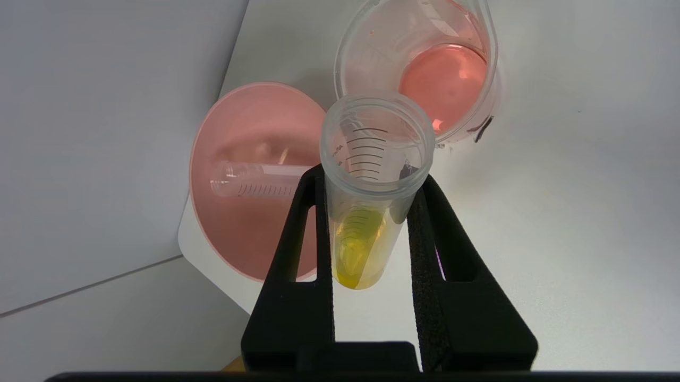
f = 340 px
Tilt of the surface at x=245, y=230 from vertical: 22 degrees
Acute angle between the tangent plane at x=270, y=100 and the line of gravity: 19 degrees
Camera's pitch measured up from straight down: 27 degrees
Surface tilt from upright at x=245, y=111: 15 degrees
